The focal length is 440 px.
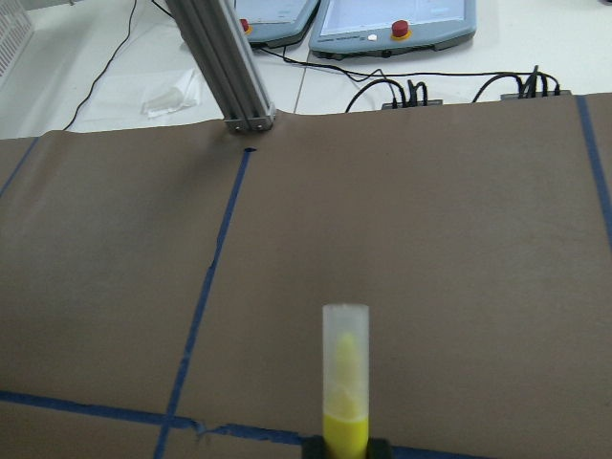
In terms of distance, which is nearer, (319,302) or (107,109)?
(319,302)

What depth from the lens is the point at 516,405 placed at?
34.8 cm

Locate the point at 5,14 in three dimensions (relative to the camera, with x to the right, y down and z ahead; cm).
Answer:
(-77.0, -54.4, 111.8)

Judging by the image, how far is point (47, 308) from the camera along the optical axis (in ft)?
1.711

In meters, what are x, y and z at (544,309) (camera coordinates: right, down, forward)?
(0.207, 0.071, 0.385)

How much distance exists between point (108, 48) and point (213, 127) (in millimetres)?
636

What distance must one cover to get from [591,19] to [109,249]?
826 mm

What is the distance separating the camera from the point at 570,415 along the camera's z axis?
0.335 meters

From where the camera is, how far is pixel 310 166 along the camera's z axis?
549 mm

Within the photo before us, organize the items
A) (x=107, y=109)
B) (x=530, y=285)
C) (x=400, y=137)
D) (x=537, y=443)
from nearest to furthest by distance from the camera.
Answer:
1. (x=537, y=443)
2. (x=530, y=285)
3. (x=400, y=137)
4. (x=107, y=109)

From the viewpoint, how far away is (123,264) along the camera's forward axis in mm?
531

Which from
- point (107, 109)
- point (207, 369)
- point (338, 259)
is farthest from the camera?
point (107, 109)

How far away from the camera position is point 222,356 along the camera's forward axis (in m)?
0.433

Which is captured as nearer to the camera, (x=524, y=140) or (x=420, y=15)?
(x=524, y=140)

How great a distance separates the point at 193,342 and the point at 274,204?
0.598 feet

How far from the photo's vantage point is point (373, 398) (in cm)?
37.7

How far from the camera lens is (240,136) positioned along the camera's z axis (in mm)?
611

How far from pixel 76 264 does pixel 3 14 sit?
0.944 m

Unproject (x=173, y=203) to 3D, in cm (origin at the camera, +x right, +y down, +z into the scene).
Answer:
(-17.2, -3.2, 57.1)

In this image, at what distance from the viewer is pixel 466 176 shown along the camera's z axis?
1.587 feet

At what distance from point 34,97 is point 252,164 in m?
0.759

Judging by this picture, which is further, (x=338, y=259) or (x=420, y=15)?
(x=420, y=15)

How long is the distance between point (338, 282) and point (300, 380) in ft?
0.337
